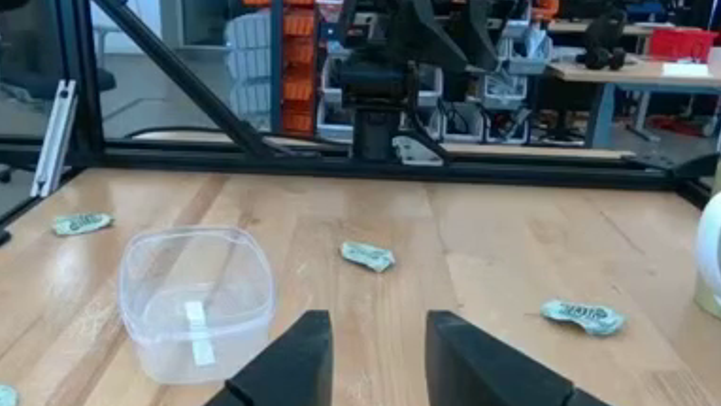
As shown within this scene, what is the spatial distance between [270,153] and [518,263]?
346mm

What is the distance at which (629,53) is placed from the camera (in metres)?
2.549

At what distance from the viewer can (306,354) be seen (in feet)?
0.276

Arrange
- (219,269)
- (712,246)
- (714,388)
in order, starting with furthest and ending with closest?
1. (219,269)
2. (712,246)
3. (714,388)

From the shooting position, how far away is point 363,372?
379 millimetres

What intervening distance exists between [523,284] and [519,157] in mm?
331

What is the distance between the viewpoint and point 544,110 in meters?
2.635

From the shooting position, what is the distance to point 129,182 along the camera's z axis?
708mm

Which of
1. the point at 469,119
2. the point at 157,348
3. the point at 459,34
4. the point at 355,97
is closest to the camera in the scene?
the point at 157,348

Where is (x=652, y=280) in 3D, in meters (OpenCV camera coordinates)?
(0.244, 0.066, 0.528)

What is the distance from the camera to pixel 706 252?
1.408ft

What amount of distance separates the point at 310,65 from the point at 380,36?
2.542 m

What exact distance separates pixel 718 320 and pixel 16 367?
1.612 feet

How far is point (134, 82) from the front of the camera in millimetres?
3495

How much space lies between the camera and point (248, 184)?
72.0 cm

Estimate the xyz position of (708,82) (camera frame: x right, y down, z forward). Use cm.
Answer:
(115.7, -40.1, 213.7)

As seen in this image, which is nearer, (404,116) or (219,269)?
(219,269)

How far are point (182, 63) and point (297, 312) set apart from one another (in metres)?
0.413

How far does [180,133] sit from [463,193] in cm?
41.0

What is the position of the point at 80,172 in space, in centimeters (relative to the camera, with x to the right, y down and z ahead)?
(-34.7, -3.7, 73.4)

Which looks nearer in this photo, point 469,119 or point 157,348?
point 157,348

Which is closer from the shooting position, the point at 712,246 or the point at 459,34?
the point at 712,246

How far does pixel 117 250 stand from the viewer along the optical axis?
0.532 m
